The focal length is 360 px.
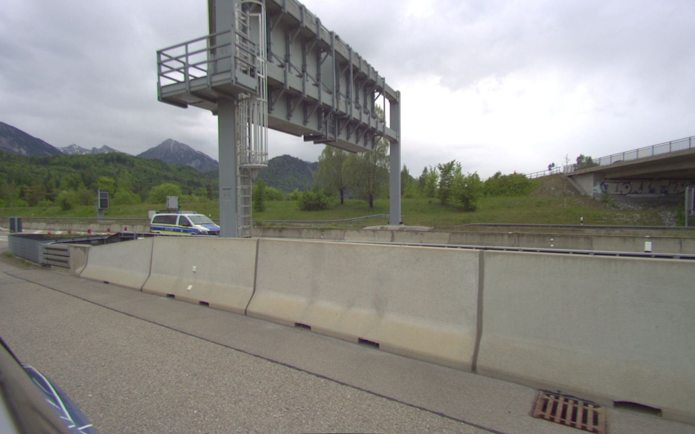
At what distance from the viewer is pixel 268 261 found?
5.52 meters

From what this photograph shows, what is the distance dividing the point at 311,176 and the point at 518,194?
33.4 m

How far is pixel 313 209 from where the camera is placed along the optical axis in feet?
186

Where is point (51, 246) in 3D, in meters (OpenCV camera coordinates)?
(-9.52, 0.98, 11.81)

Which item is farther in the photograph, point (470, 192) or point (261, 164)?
point (470, 192)

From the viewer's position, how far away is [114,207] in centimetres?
7764

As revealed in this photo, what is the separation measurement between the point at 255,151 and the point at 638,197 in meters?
58.5

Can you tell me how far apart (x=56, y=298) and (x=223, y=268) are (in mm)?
3668

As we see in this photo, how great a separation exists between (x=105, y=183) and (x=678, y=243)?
287 feet

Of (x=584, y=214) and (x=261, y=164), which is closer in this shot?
(x=261, y=164)

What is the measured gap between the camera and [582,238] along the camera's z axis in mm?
18426

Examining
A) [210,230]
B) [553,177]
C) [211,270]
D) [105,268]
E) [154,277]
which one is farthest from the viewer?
[553,177]

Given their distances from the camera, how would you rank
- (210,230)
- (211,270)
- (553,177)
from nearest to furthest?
1. (211,270)
2. (210,230)
3. (553,177)

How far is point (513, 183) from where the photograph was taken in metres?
60.1

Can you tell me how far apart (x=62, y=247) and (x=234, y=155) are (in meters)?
6.21

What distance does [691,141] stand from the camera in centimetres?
3525

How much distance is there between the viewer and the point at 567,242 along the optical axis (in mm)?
18727

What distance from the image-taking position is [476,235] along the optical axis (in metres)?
20.8

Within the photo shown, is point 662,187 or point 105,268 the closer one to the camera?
point 105,268

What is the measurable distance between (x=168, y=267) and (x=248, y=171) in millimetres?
3879

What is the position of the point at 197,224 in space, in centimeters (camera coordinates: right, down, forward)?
(-859, 47, 2152)

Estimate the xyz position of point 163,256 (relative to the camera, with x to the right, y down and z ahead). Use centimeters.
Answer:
(-370, 82, 749)

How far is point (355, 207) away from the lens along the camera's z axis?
5652 cm
